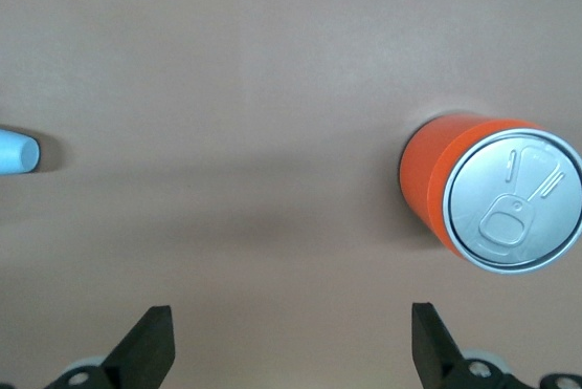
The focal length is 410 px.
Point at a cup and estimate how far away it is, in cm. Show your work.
Location: (8, 151)
Edge pixels: (11, 130), (11, 174)
Span in pixels = 174 − 130 = 44 px
True span ≈ 6.6 cm
Distance = focal length × true span ÷ span in pixels = 410 × 6.6 ÷ 44 = 61.5 cm
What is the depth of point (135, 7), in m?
0.605
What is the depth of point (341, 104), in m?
0.627
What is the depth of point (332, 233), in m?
0.661
